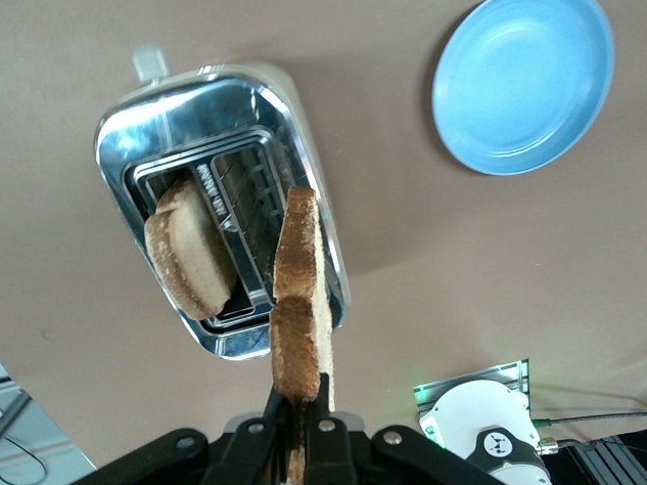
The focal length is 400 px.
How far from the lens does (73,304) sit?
1.786 feet

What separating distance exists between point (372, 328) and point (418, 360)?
4.13 inches

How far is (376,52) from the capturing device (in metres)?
0.43

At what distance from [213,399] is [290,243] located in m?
0.57

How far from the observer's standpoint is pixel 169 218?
27.9cm

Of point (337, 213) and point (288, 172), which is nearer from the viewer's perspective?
point (288, 172)

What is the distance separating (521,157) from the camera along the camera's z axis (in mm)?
479

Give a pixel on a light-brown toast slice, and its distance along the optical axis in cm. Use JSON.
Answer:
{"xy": [301, 293], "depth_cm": 14.8}

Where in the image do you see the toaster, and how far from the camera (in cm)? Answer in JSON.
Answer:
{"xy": [305, 149], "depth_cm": 29.7}

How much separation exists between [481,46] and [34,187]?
538mm

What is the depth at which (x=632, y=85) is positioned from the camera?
0.46 m

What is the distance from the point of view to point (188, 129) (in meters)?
0.28

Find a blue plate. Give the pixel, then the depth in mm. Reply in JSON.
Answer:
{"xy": [523, 82], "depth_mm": 447}

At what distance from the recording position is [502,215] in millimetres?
528

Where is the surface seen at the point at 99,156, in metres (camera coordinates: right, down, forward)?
(-0.160, -0.062, 0.283)

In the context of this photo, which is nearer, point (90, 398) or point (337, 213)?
point (337, 213)

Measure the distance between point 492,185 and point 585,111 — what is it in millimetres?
129

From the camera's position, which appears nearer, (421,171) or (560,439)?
(421,171)

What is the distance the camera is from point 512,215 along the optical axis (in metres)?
0.53

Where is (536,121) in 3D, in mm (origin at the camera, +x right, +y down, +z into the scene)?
(253, -144, 466)
